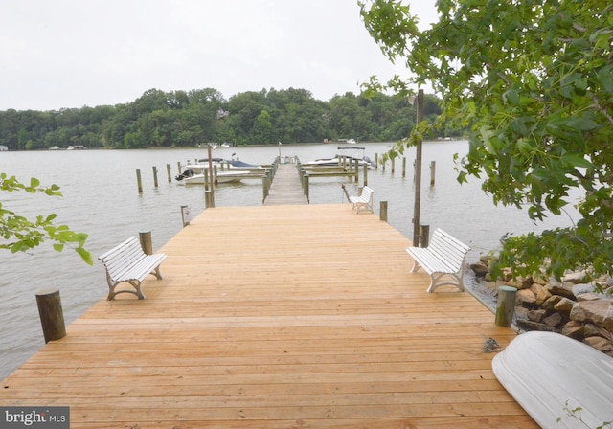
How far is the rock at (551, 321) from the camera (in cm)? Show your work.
Edges: (545, 325), (561, 316)
Actual span ≈ 34.0 cm
Span in the image = √((561 - 545)² + (325 - 316)²) = 18 px
Focal length ≈ 380 px
Distance = focal length × actual span / span in the image = 380 × 34.0 / 18 = 717.8 cm
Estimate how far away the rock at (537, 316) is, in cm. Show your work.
Edges: (527, 315), (545, 315)
Actual span ≈ 34.9 cm
Span in the image = 545 - 527 = 18 px
Distance = focal length × actual span / span in the image = 380 × 34.9 / 18 = 736.8 cm
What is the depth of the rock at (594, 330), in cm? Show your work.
Edges: (583, 329), (602, 329)
Actual span ≈ 30.3 cm
Span in the image = 602 - 583 = 19 px
Distance = focal length × actual span / span in the image = 380 × 30.3 / 19 = 606.0 cm
